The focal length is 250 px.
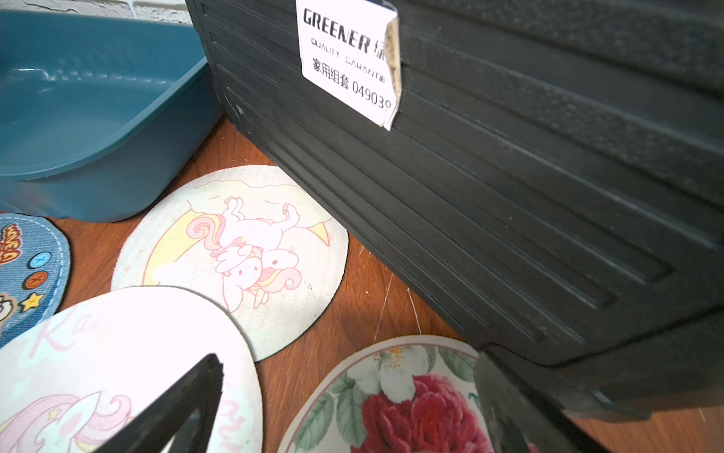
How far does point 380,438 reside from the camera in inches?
5.32

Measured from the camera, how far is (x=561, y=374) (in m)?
0.109

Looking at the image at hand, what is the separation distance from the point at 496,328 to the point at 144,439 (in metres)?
0.138

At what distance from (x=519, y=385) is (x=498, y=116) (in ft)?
0.250

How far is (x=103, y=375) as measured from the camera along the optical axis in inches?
6.03

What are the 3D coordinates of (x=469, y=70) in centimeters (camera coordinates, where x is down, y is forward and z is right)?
(-4.4, 7.8, 3.7)

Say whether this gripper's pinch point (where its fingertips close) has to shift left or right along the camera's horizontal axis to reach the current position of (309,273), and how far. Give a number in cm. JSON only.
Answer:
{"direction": "left", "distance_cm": 3.1}

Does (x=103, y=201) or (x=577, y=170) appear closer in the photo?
(x=577, y=170)

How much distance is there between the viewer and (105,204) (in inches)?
7.29

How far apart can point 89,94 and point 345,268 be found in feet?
1.345

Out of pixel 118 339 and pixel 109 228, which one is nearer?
pixel 118 339

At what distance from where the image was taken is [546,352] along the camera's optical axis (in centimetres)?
10.9

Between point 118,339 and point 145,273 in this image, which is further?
point 145,273

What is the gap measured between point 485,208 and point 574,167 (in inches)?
1.19

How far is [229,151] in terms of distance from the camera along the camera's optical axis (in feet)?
0.884

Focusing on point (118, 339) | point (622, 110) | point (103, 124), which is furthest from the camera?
point (103, 124)

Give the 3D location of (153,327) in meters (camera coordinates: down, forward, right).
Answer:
(0.064, 0.168, -0.131)

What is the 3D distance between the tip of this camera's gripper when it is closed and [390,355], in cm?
7.2

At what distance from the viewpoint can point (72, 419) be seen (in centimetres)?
14.1

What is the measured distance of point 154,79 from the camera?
13.26 inches

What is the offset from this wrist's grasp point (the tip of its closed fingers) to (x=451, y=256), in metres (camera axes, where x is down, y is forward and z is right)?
(-0.035, 0.030, 0.049)

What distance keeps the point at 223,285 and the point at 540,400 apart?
186 mm

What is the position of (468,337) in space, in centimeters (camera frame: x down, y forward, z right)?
(6.2, 14.8, 6.8)

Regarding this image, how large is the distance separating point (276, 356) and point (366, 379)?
5.7 centimetres

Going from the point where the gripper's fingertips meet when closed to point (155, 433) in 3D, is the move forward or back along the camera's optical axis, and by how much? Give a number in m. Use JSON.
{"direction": "back", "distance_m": 0.032}

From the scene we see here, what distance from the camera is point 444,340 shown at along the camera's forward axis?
0.163 m

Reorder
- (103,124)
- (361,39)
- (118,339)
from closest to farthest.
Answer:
(361,39) → (118,339) → (103,124)
